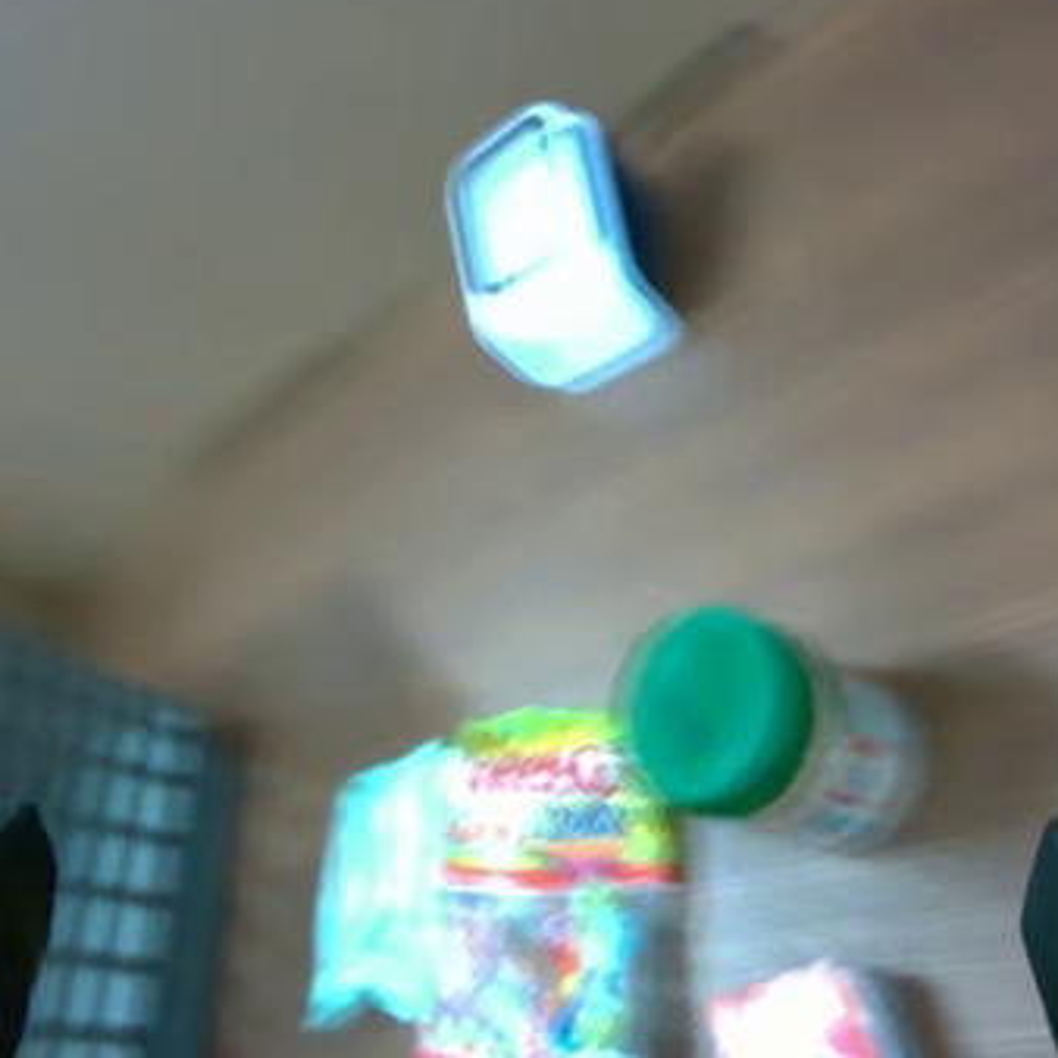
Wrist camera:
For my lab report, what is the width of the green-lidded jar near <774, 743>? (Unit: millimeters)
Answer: Probably around 56 millimeters.
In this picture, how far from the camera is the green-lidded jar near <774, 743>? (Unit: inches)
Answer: Roughly 11.7 inches from the viewpoint.
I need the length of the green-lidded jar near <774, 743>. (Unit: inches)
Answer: 4.2 inches, roughly.
